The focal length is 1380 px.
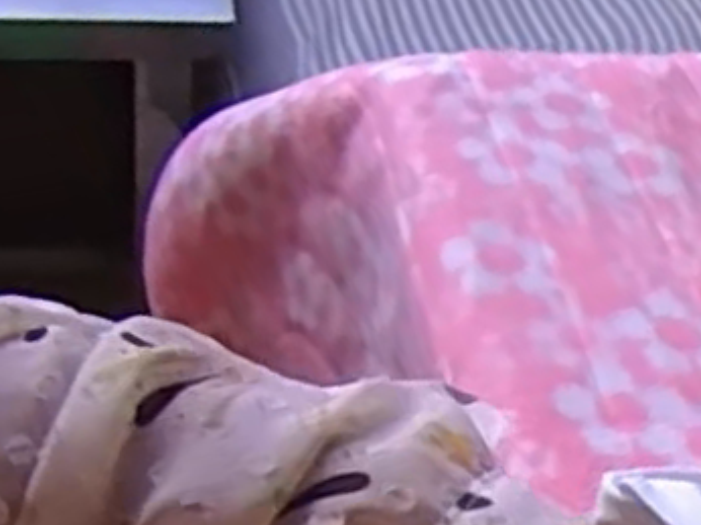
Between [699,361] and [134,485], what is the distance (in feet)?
0.808

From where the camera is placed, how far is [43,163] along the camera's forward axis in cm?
140.5

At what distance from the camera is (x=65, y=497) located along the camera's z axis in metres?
0.316

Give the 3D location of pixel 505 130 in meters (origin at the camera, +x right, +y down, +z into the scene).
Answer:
(0.067, -0.057, 0.596)

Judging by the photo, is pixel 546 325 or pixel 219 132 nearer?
pixel 546 325

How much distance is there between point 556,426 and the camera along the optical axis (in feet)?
1.525

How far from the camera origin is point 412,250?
555mm

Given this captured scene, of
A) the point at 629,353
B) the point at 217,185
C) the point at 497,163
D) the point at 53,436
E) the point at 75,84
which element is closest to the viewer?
the point at 53,436

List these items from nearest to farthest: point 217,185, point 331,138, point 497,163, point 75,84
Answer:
1. point 497,163
2. point 331,138
3. point 217,185
4. point 75,84

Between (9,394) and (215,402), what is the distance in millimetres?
50

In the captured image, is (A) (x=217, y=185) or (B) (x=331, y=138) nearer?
(B) (x=331, y=138)

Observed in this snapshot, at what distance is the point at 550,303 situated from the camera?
50.9 cm

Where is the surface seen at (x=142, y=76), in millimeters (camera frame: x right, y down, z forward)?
(-176, -158, 1163)

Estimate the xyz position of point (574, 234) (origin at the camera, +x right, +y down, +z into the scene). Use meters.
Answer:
(0.088, -0.011, 0.544)

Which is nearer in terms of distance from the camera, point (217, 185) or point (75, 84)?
point (217, 185)

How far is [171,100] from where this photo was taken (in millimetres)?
1191

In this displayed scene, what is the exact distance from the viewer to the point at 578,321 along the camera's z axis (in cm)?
50.4

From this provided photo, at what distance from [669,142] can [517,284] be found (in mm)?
127

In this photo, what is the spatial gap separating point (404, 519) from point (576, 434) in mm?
165

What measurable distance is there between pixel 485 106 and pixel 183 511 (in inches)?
13.10

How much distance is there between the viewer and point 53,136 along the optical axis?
137.2 cm

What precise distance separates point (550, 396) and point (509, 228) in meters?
0.091

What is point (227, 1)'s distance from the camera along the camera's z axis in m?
1.218
